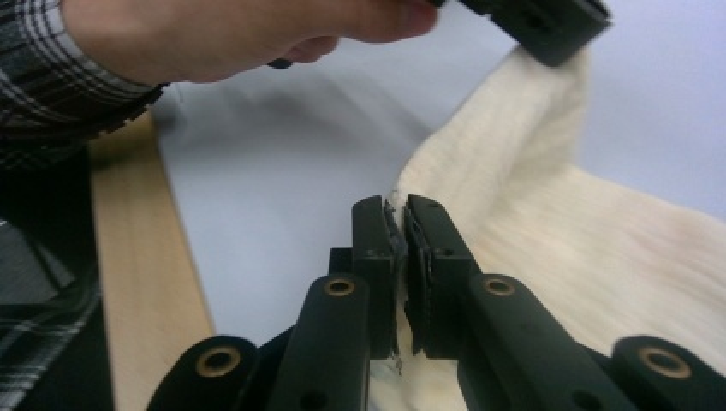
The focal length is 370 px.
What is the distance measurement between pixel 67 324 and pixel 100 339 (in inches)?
1.26

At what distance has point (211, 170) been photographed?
214 mm

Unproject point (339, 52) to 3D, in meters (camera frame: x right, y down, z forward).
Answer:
(-0.017, -0.113, 0.274)

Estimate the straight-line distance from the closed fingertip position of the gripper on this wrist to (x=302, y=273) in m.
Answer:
0.074

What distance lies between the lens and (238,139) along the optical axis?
0.227 metres

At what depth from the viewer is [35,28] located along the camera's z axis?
6.01 inches

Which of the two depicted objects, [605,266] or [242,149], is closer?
[605,266]

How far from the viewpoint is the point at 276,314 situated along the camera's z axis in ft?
0.530

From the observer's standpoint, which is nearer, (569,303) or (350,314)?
(350,314)

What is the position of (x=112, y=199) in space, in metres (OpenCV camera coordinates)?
(-0.147, -0.003, 0.217)

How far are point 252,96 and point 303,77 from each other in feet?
0.123

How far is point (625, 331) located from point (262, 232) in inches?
6.23

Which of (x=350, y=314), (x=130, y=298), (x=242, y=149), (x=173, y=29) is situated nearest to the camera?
(x=350, y=314)

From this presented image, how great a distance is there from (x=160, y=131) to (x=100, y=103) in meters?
0.059

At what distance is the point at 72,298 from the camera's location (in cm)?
30.1

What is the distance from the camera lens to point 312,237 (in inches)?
7.21

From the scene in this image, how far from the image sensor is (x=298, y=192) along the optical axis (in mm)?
200

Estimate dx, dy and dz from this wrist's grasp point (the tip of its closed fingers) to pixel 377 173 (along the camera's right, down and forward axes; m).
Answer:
(-0.001, -0.024, 0.091)

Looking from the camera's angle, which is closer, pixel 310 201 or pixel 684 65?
pixel 310 201

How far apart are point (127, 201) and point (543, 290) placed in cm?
22.2

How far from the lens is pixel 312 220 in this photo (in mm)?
189

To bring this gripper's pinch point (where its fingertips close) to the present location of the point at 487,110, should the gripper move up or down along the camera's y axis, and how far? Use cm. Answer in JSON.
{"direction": "up", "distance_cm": 4.5}

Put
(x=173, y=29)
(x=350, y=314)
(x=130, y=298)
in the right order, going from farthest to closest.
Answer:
(x=130, y=298) > (x=173, y=29) > (x=350, y=314)

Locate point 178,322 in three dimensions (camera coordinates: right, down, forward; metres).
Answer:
(-0.083, 0.053, 0.167)

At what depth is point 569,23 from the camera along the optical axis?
0.119 meters

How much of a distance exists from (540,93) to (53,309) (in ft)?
1.128

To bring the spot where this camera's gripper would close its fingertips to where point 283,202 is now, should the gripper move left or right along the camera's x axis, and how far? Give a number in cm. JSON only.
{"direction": "left", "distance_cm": 5.0}
